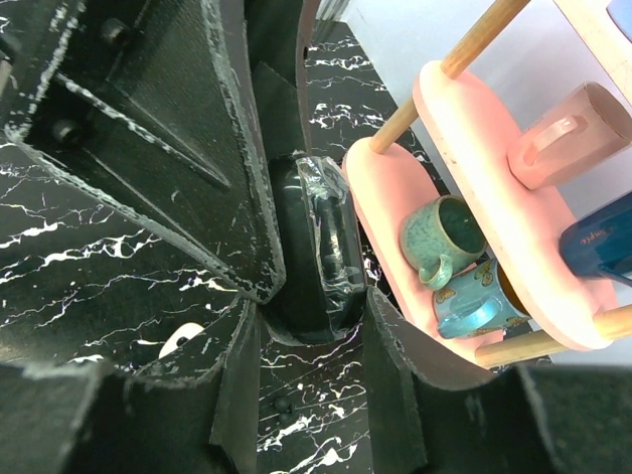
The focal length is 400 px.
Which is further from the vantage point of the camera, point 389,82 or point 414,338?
point 389,82

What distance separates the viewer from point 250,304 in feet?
0.394

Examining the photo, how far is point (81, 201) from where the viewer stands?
42.1 cm

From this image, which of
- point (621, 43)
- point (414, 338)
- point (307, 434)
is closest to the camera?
point (414, 338)

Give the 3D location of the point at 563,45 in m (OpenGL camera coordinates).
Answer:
(0.343, 0.265, -0.541)

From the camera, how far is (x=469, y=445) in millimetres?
29

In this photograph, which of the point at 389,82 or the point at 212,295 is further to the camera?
the point at 389,82

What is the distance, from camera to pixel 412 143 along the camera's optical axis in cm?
74.5

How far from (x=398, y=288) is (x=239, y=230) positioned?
0.454 m

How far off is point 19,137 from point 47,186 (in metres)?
0.374

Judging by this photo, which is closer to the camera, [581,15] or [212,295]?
[581,15]

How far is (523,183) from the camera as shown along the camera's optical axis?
0.472 meters

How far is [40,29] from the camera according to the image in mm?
91

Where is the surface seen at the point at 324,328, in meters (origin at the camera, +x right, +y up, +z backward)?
(0.003, -0.031, -0.131)

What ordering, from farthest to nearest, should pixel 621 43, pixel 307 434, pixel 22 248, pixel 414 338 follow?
pixel 307 434, pixel 22 248, pixel 621 43, pixel 414 338

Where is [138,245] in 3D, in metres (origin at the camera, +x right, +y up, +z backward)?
(-0.193, -0.009, -0.429)

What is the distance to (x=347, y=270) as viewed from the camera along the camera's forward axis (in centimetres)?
12.9

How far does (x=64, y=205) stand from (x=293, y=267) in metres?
0.384

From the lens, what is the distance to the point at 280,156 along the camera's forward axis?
0.138 meters

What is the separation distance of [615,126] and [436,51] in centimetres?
38.8

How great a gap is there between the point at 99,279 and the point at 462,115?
0.452 m

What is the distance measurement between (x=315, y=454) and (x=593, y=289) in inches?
14.39

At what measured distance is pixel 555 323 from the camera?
1.272 feet
